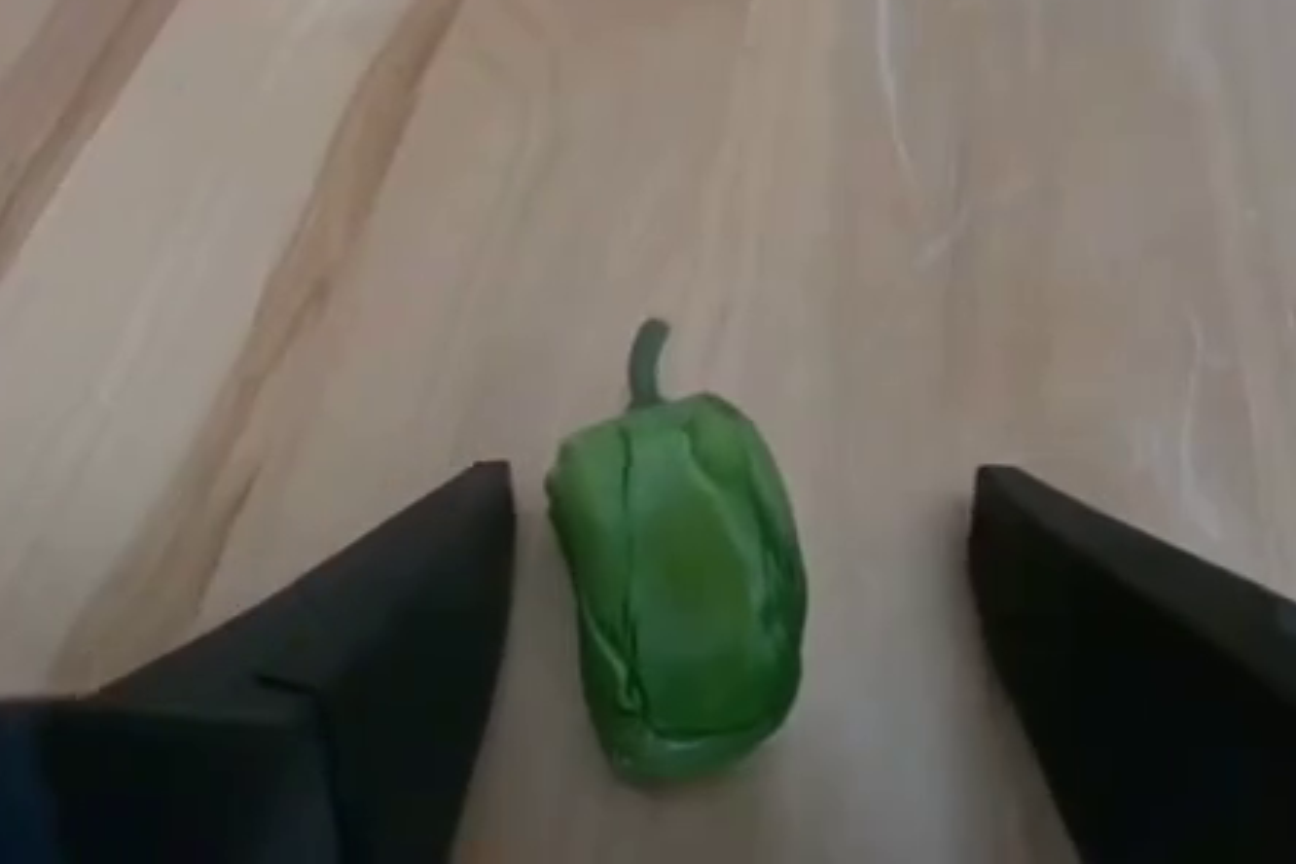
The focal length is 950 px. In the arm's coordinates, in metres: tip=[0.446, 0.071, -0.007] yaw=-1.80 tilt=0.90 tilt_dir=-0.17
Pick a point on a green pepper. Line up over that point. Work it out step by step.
Green pepper: at (681, 579)
Going straight down, the gripper lands at: (756, 507)
Offset right in the picture ~ -0.008 m
Offset up in the picture ~ -0.014 m
Picture right, in the arm's axes = (cos(yaw), sin(yaw)) = (cos(-1.80), sin(-1.80)) = (-0.227, -0.974)
Picture up, in the arm's axes = (-sin(yaw), cos(yaw)) = (0.974, -0.227)
Move = offset right * picture right + offset up * picture up = -0.008 * (-0.227, -0.974) + (-0.014) * (0.974, -0.227) = (-0.012, 0.011) m
Goal = tip + move = (0.446, 0.071) + (-0.012, 0.011) = (0.434, 0.082) m
Length of the move = sqrt((-0.012)**2 + 0.011**2) = 0.016 m
Lined up already (within 0.02 m)? 0.016 < 0.02, so yes
